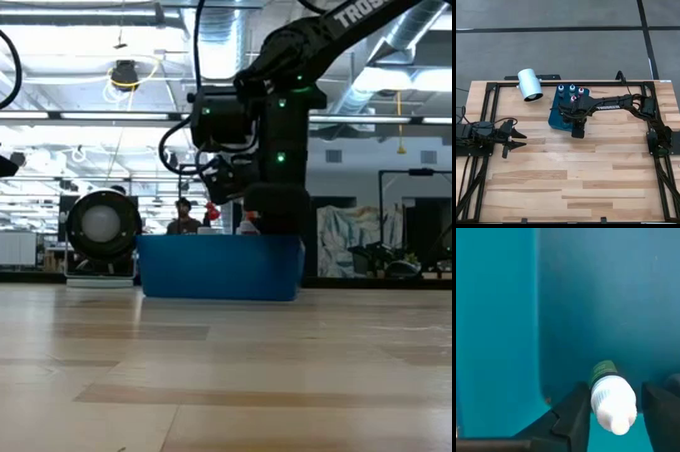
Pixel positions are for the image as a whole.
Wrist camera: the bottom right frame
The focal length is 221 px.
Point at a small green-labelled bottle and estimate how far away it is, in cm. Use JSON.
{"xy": [610, 397], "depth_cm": 8.3}
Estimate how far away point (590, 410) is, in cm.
9.4
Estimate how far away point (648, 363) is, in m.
0.13
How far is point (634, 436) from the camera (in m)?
0.14
